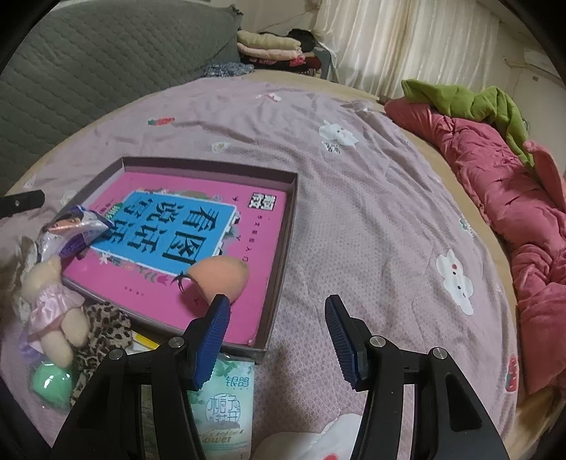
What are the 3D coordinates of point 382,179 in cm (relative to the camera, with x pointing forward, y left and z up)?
(34.5, -18.2, 11.2)

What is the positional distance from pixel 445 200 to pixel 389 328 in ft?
1.103

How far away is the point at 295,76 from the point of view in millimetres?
1131

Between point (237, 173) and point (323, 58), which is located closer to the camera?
point (237, 173)

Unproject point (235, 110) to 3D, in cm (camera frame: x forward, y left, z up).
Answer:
(47.1, 10.9, 33.1)

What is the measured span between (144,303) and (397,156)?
1.723 ft

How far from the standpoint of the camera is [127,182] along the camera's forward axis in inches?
10.92

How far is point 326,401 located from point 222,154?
0.362 metres

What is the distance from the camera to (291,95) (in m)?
0.643

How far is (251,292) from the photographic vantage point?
0.598 ft

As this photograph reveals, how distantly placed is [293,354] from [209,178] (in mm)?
254

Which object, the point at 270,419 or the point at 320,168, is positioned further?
the point at 320,168

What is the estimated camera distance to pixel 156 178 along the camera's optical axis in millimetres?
290

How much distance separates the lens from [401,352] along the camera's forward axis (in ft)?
0.206

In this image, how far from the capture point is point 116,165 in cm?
27.3

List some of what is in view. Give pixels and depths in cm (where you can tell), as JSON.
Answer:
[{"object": "tissue pack", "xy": [226, 400], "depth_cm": 10.1}, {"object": "peach sponge", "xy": [219, 274], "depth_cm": 14.3}, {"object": "pink quilt", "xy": [513, 198]}, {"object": "leopard scrunchie", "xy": [103, 329], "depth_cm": 10.3}, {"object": "small doll", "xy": [53, 301]}, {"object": "green ball", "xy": [51, 382]}]

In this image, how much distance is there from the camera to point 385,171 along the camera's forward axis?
36.8 cm

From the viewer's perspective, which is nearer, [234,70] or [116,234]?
[116,234]
